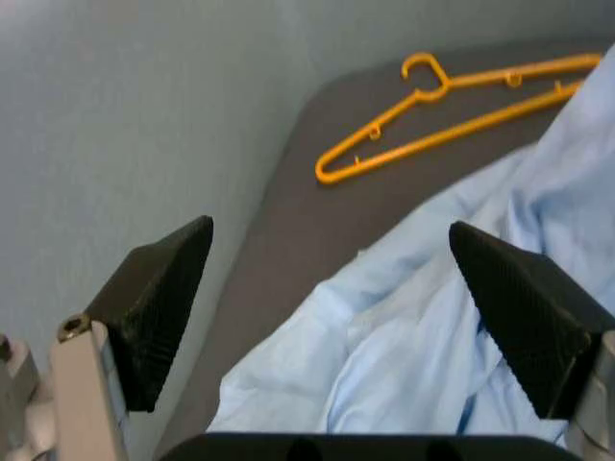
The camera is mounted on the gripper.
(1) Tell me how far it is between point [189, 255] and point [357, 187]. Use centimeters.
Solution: Around 38.7 cm.
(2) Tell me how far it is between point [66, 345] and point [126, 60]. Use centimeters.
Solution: Around 38.9 cm.
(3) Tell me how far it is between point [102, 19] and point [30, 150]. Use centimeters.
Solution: Around 13.6 cm.
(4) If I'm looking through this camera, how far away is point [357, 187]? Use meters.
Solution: The camera is 0.468 m from point [357, 187].
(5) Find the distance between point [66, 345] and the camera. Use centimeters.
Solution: Depth: 6.9 cm.
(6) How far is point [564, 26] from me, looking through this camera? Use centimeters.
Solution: 45.4 cm or so.
